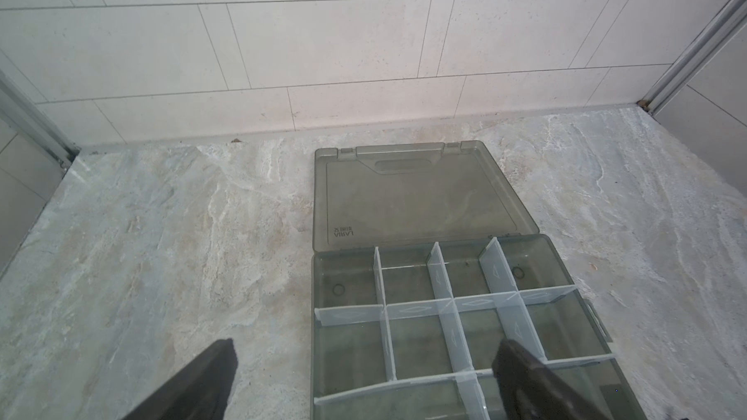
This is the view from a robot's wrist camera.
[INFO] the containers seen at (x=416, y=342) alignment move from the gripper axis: right: 6 centimetres, down: 20 centimetres
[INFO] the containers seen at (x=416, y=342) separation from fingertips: 25 centimetres
